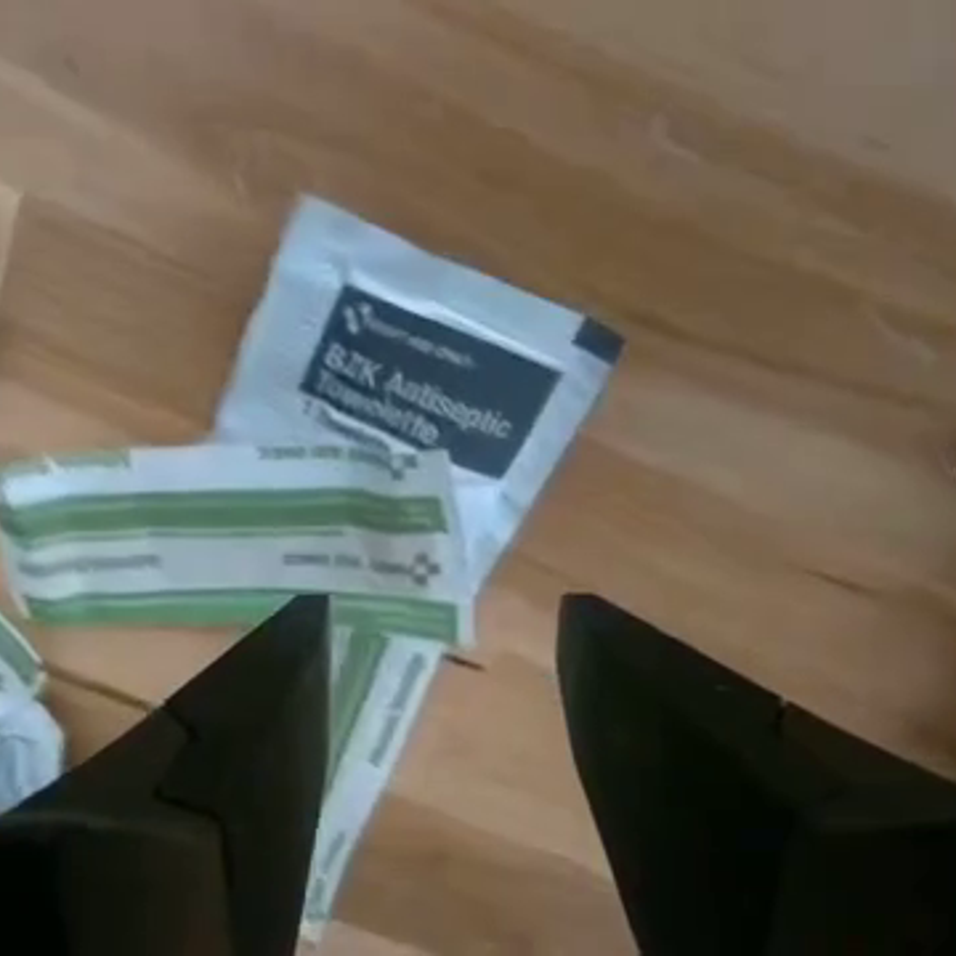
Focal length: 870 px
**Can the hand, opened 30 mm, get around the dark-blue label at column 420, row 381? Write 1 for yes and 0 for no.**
1

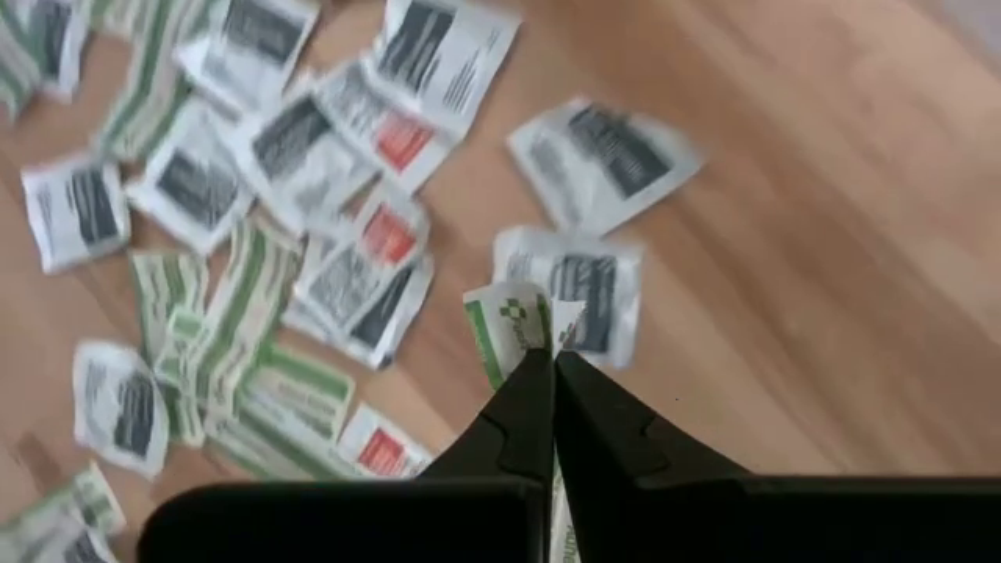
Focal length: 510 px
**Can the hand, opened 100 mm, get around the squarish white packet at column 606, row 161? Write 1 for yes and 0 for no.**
1

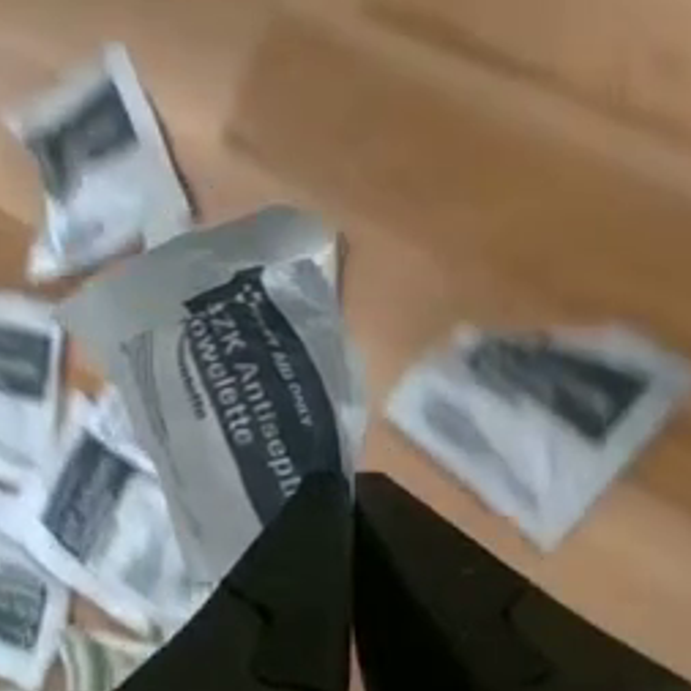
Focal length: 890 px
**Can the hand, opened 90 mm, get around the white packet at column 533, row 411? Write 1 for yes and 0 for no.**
1

